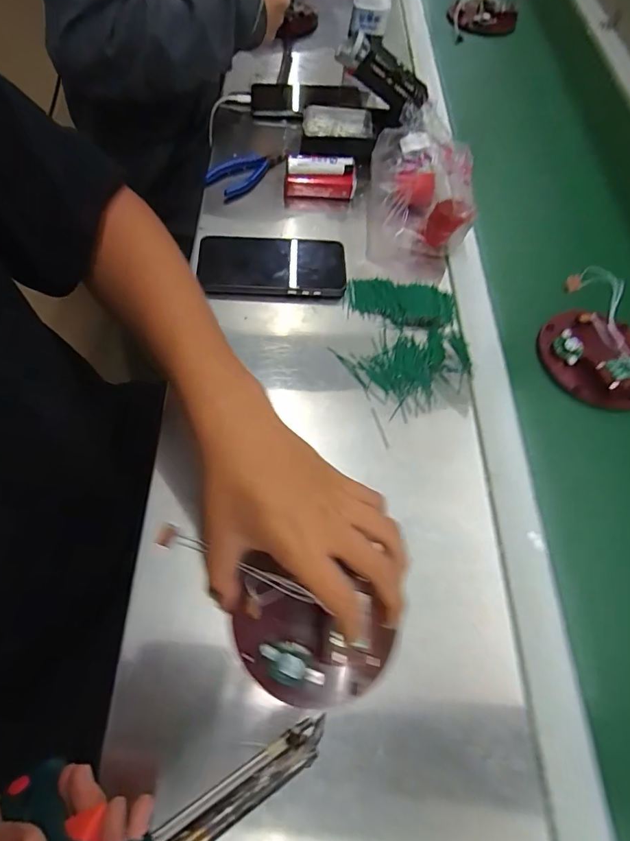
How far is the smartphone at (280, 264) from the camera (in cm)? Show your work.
Edge pixels: (197, 265), (346, 271)
Real size across the line of sight ~ 16.8 cm
Apparent size = sqrt((346 - 197)**2 + (271 - 265)**2) = 149 px
Focal length ~ 440 px
Depth = focal length * real size / apparent size = 440 * 16.8 / 149 = 49.6 cm
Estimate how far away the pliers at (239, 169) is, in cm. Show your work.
Edge pixels: (223, 196), (286, 157)
Real size across the line of sight ~ 9.8 cm
Apparent size = sqrt((286 - 223)**2 + (196 - 157)**2) = 74 px
Depth = focal length * real size / apparent size = 440 * 9.8 / 74 = 58.3 cm
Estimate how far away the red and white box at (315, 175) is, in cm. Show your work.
Edge pixels: (284, 177), (356, 179)
Real size across the line of sight ~ 9.0 cm
Apparent size = sqrt((356 - 284)**2 + (179 - 177)**2) = 72 px
Depth = focal length * real size / apparent size = 440 * 9.0 / 72 = 55.0 cm
